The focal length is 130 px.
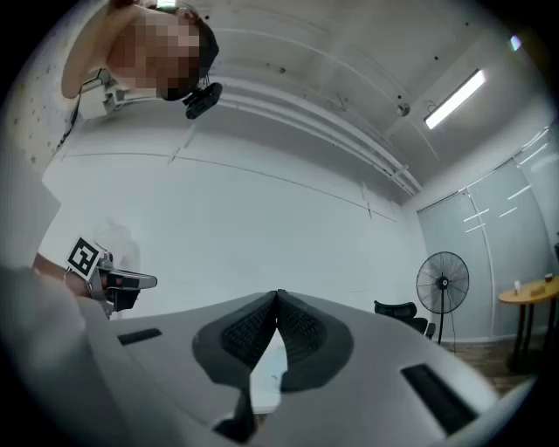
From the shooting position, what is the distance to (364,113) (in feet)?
5.13

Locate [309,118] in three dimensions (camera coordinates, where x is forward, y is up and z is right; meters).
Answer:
(1.162, 1.139, 0.314)

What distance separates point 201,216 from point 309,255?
950 mm

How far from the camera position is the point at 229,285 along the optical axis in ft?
2.76

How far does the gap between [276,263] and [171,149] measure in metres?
1.51

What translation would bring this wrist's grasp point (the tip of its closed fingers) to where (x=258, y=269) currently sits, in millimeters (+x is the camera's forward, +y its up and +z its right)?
(840, -279, -157)

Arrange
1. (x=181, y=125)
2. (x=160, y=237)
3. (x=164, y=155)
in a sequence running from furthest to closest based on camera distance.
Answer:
1. (x=181, y=125)
2. (x=164, y=155)
3. (x=160, y=237)

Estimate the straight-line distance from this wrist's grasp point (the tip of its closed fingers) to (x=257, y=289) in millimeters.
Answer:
902

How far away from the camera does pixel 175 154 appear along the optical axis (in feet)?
3.32

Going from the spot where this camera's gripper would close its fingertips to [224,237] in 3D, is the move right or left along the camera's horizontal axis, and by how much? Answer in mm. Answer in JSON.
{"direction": "left", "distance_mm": 409}

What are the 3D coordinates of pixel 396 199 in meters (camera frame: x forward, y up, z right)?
(2.176, 0.527, 2.419)

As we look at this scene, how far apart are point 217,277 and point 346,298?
1139 millimetres

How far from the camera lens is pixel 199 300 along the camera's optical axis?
737mm

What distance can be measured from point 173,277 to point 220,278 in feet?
1.11

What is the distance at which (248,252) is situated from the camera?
3.170 feet

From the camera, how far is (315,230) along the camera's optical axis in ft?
4.03

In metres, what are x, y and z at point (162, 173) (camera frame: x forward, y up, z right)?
(0.927, 0.477, -1.090)

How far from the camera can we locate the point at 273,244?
3.454 feet

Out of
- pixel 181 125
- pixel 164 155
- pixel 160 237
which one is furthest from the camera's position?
pixel 181 125

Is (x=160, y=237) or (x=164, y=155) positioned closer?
(x=160, y=237)

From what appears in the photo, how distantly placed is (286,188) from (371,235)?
1232 mm

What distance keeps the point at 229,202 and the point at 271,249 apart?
0.52m

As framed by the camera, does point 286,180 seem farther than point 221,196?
Yes

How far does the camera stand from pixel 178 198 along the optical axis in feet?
3.01

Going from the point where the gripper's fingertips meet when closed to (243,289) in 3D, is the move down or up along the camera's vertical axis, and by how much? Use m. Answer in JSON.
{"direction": "down", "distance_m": 0.405}

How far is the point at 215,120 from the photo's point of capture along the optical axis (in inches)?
53.53
